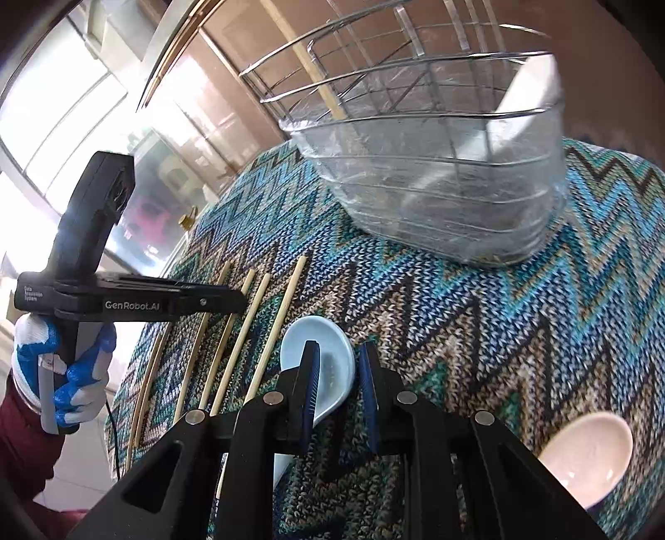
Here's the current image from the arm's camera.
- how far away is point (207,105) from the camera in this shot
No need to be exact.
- 37 centimetres.
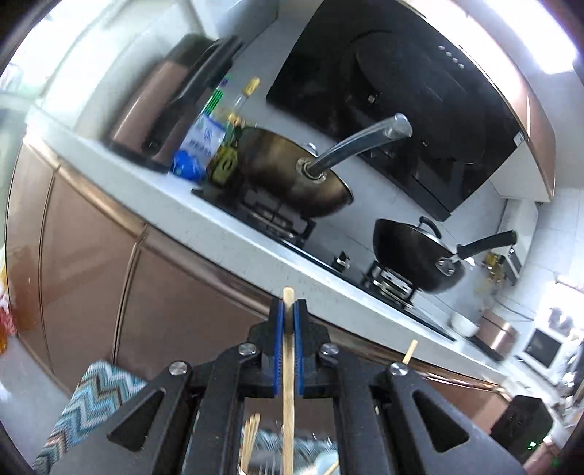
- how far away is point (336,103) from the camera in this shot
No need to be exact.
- 66 centimetres.
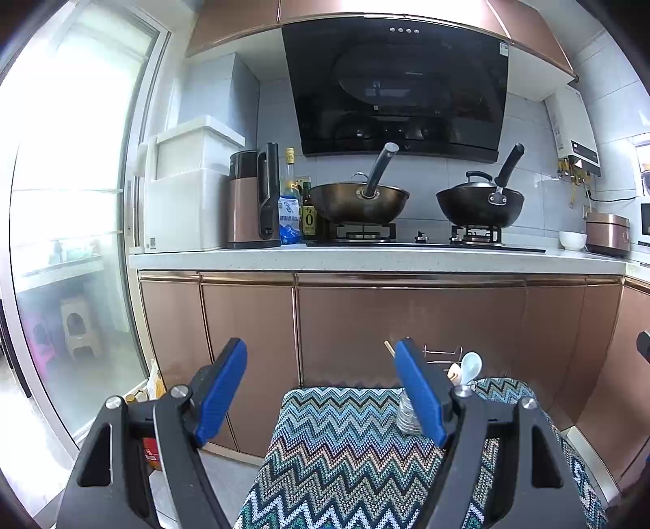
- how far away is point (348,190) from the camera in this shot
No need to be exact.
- 66 centimetres.
